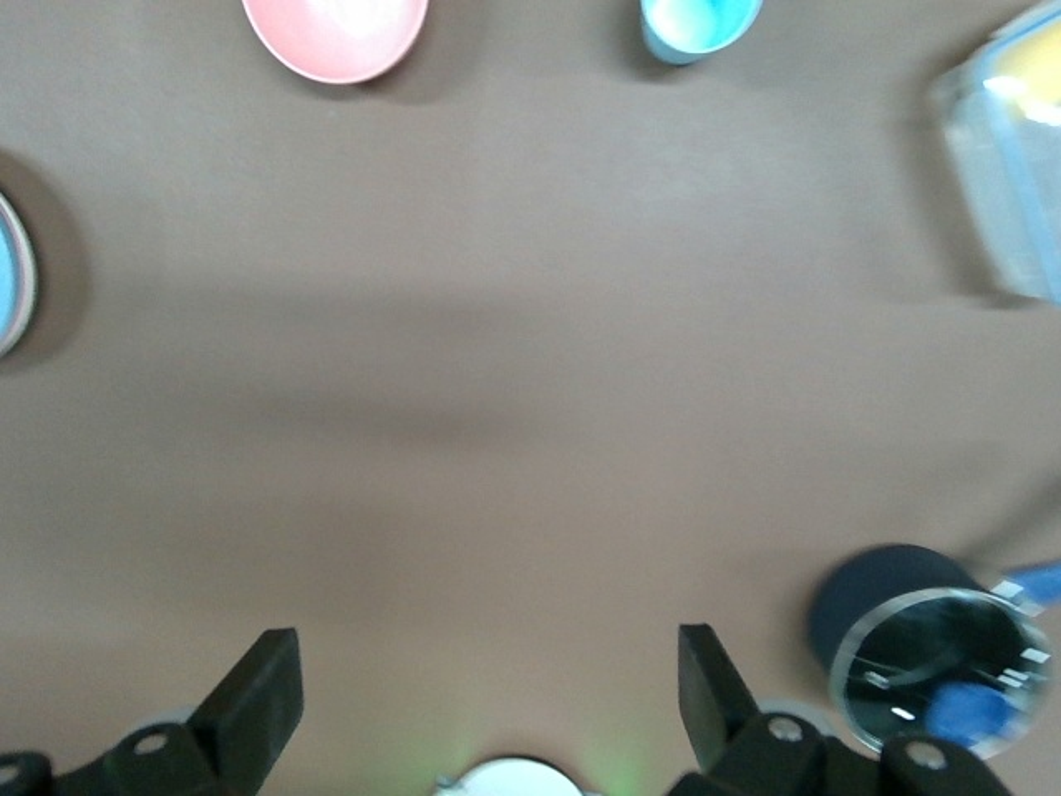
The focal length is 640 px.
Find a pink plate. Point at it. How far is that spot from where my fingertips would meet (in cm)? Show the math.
Where the fingertips would meet: pixel (492, 634), depth: about 16.4 cm
Pink plate: pixel (325, 40), depth: about 49.0 cm
Ahead = object depth - fingertip depth = 49.0 - 16.4 = 32.6 cm
Right of the fingertips: about -15.0 cm
Down from the fingertips: about -33.7 cm
Total distance = sqrt(ahead^2 + right^2 + down^2) = sqrt(32.6^2 + (-15.0)^2 + (-33.7)^2) = 49.2 cm
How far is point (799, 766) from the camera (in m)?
0.094
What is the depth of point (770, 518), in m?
0.587
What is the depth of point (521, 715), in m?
0.660
